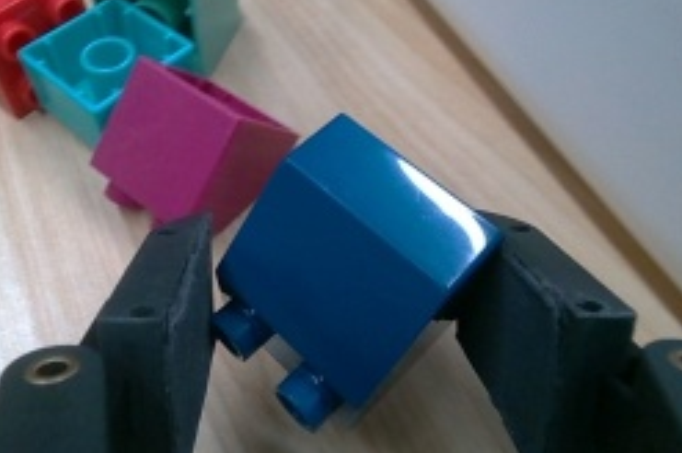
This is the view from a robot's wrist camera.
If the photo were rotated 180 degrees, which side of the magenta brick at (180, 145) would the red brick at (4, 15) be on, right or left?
Right
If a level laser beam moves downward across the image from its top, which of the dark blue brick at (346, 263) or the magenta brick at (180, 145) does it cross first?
The magenta brick
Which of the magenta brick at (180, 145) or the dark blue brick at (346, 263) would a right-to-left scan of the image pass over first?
The dark blue brick
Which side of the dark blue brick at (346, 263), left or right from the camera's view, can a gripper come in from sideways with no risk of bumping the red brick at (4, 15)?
Right
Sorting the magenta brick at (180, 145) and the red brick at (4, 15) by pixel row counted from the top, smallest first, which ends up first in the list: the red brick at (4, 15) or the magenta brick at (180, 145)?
The red brick
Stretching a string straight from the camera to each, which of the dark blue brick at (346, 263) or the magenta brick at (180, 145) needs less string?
The dark blue brick
